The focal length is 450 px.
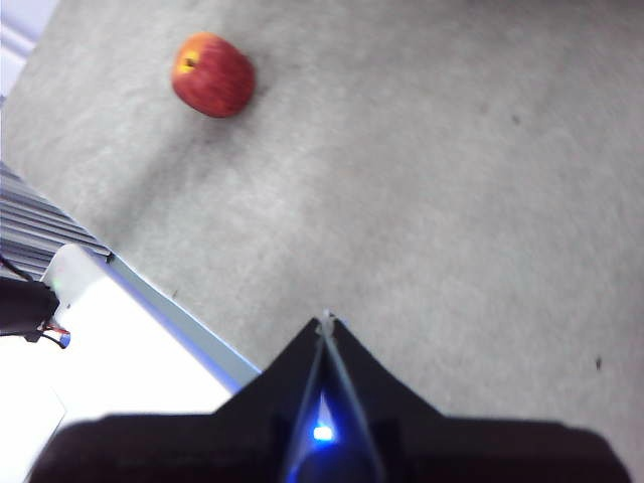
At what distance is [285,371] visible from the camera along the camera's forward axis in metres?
0.095

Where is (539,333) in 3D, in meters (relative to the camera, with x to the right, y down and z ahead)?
(0.128, 0.057, 0.278)

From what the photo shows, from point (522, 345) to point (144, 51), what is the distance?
1.799 ft

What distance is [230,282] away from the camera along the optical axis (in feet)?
1.330

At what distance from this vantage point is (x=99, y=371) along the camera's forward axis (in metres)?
0.460

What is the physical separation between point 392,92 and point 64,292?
0.425 metres

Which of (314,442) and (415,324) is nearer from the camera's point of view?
(314,442)

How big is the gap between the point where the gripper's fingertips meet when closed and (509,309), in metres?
0.194

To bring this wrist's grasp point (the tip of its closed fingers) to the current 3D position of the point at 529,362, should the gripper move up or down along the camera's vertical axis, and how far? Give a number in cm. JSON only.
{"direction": "down", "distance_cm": 4.8}

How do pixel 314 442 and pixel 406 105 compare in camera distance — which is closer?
pixel 314 442

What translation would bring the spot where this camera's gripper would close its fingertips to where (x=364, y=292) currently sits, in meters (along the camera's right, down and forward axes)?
(0.026, 0.013, 0.206)

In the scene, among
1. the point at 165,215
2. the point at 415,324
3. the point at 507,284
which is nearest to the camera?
the point at 507,284

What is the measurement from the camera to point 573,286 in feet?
0.906

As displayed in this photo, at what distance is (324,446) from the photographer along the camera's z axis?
0.108 metres

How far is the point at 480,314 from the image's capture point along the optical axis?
29.7 centimetres

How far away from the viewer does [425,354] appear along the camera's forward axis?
0.308 metres

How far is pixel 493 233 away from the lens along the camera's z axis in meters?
0.307

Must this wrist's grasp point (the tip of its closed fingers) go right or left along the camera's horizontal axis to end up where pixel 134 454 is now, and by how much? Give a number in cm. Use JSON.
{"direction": "left", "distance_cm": 2.2}

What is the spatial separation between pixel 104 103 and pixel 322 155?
1.181 feet

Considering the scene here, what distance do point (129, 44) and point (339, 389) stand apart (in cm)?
63.2

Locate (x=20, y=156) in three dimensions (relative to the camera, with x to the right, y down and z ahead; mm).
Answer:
(-449, -122, 661)

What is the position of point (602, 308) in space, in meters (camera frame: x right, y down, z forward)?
(0.159, 0.040, 0.266)

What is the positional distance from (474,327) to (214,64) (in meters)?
0.314

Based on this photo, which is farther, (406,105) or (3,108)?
(3,108)

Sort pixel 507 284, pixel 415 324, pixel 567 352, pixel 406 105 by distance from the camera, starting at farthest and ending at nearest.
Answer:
pixel 406 105 → pixel 415 324 → pixel 507 284 → pixel 567 352

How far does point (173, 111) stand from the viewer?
0.512 meters

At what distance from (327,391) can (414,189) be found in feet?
0.814
